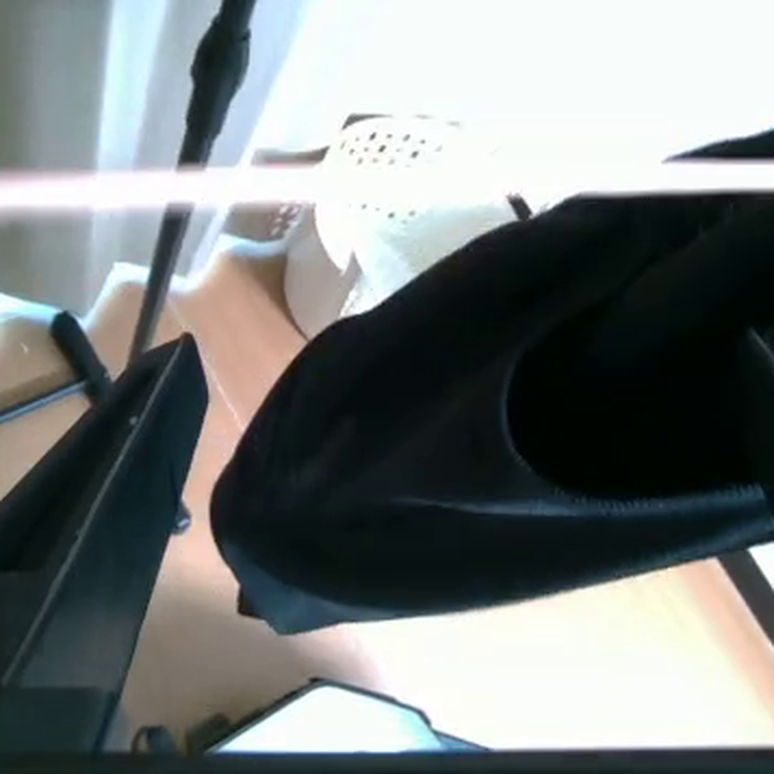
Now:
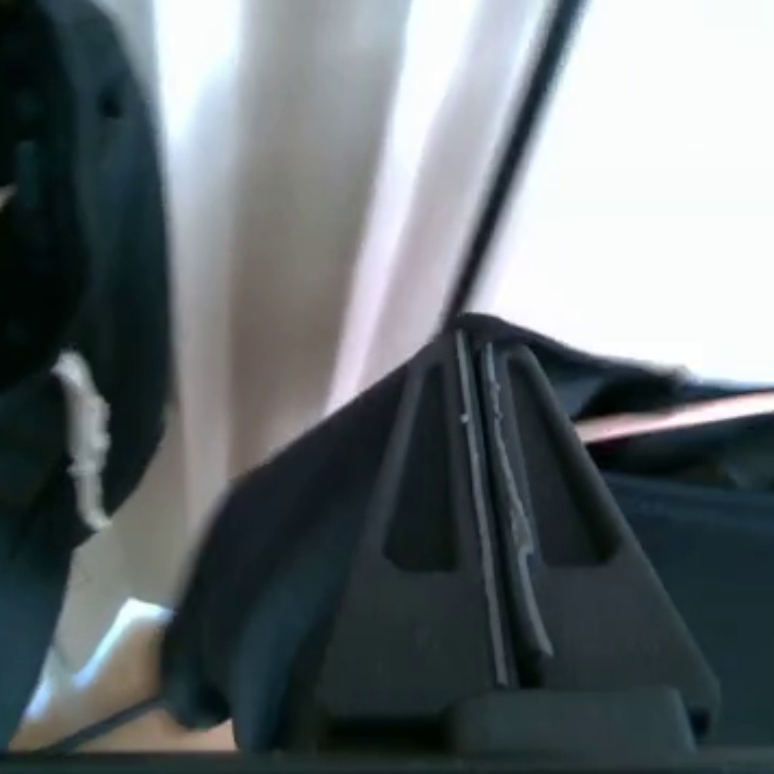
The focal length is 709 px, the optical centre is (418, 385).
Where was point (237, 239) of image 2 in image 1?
out of view
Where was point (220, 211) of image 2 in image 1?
out of view
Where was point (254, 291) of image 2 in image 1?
out of view
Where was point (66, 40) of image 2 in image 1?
out of view
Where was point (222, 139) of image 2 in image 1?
out of view
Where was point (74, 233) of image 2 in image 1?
out of view
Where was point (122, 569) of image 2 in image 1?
out of view
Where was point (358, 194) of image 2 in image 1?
out of view
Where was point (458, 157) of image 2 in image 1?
out of view
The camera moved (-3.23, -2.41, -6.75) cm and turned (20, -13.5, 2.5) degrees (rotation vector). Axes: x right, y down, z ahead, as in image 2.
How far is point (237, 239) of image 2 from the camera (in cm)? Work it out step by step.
Match in image 1: out of view, so can't triangulate
Depth by eye ≈ 62.6 cm
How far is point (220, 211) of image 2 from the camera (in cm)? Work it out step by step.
Match in image 1: out of view, so can't triangulate
Depth by eye ≈ 58.6 cm
